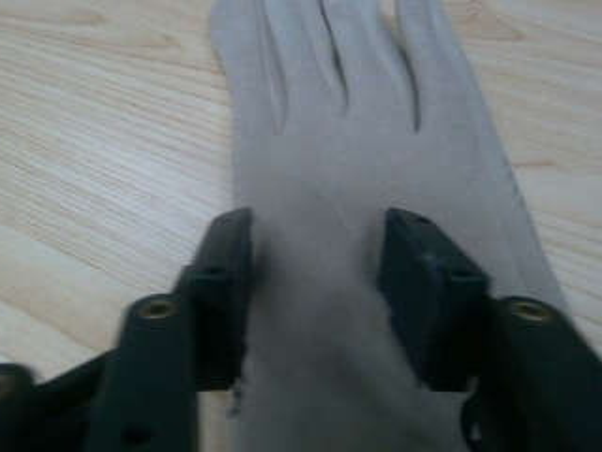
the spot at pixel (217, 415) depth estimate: 8.5 cm
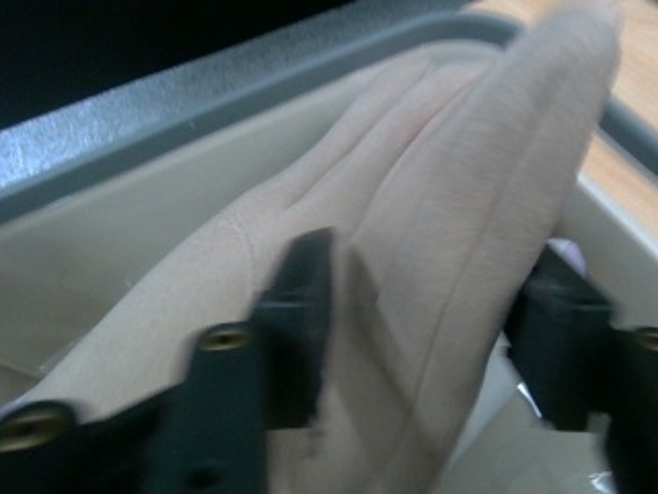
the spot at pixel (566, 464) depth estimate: 16.4 cm
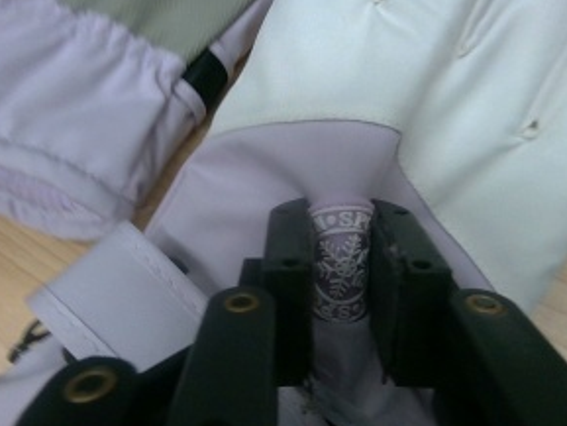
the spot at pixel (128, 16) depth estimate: 14.6 cm
